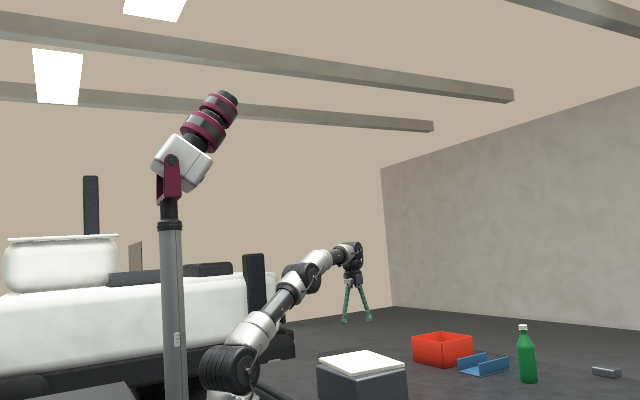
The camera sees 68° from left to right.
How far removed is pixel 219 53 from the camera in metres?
5.891

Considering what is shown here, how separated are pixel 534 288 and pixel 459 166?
9.643ft

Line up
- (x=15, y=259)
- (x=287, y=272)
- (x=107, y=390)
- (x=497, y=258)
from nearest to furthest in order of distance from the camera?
(x=287, y=272) < (x=107, y=390) < (x=15, y=259) < (x=497, y=258)

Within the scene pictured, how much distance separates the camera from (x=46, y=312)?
14.133ft

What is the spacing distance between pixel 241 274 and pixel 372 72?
3.575 meters

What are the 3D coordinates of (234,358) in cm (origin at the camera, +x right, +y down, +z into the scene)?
(-21.5, 39.9, 119.1)

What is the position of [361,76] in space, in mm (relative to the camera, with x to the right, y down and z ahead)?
(607, -1805, 6922)

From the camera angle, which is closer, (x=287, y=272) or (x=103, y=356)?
(x=287, y=272)

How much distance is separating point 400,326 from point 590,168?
14.046 feet

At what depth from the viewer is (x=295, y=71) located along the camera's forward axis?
641.2 cm

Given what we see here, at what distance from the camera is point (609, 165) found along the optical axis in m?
7.401

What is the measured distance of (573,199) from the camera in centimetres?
792.2

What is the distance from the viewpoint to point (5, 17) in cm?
481.3

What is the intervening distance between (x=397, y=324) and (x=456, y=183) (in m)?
3.287

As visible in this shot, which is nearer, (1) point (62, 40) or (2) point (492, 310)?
(1) point (62, 40)

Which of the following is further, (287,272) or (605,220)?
(605,220)

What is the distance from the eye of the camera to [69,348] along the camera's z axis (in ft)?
14.296

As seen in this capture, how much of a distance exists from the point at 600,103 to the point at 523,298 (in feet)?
12.003

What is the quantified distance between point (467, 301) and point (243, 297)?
629.5 cm

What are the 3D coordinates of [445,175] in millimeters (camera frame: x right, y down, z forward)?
(2787, -544, 10515)

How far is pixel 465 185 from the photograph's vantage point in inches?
393.91

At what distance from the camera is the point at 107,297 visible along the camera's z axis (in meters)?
4.577

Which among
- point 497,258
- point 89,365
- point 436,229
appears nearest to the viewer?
point 89,365
